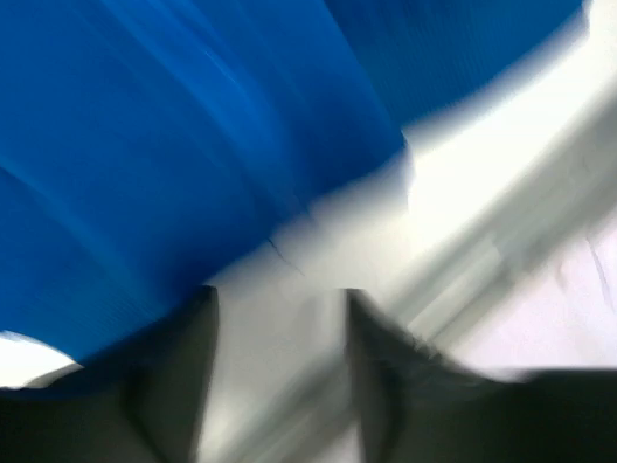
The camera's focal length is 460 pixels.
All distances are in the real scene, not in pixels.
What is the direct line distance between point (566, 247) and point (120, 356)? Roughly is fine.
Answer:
22 centimetres
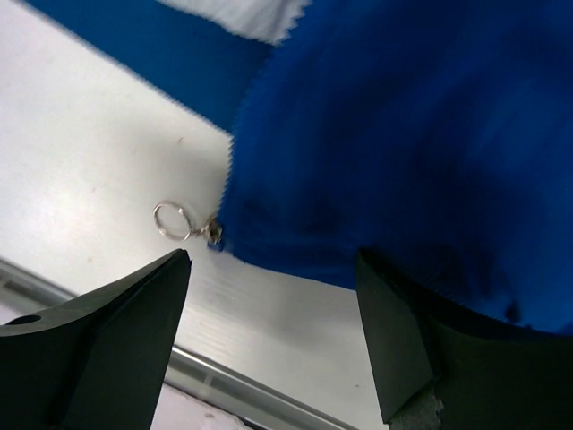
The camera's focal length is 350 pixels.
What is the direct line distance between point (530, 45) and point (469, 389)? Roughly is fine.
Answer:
9 centimetres
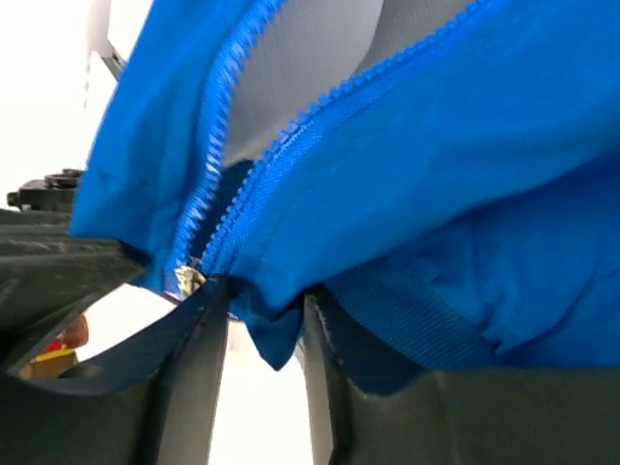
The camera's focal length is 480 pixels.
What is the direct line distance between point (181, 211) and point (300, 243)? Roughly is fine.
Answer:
4 centimetres
